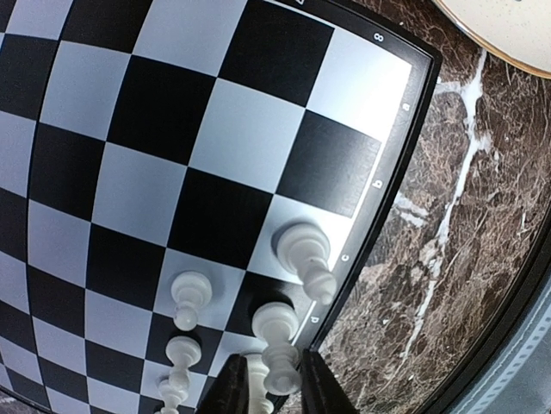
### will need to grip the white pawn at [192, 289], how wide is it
13 millimetres

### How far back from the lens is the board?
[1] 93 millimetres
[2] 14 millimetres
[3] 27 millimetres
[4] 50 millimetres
1

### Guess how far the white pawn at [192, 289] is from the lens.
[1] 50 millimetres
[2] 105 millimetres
2

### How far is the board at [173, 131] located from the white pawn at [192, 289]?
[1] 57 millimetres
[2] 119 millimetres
1

